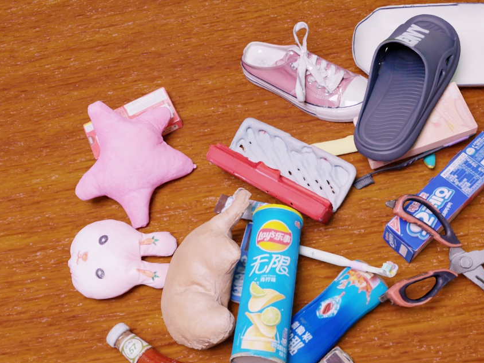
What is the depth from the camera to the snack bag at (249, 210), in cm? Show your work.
Edges: (221, 194), (269, 203)
Actual span across the view ≈ 7.2 cm
Apparent span = √((269 − 221)² + (203 − 194)²) = 49 px
Focal length ≈ 520 px
Depth = focal length × actual span / apparent span = 520 × 7.2 / 49 = 76.4 cm
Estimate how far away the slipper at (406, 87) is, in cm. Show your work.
Edges: (439, 17), (361, 154)
Actual span across the view ≈ 22.7 cm
Apparent span = √((439 − 361)² + (154 − 17)²) = 158 px
Depth = focal length × actual span / apparent span = 520 × 22.7 / 158 = 74.7 cm
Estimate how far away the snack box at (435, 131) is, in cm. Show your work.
Edges: (367, 159), (468, 107)
Actual span across the view ≈ 16.9 cm
Apparent span = √((468 − 367)² + (159 − 107)²) = 114 px
Depth = focal length × actual span / apparent span = 520 × 16.9 / 114 = 77.1 cm
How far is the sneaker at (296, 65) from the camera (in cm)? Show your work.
Edges: (244, 47), (360, 109)
Actual span across the view ≈ 20.8 cm
Apparent span = √((360 − 244)² + (109 − 47)²) = 132 px
Depth = focal length × actual span / apparent span = 520 × 20.8 / 132 = 81.9 cm
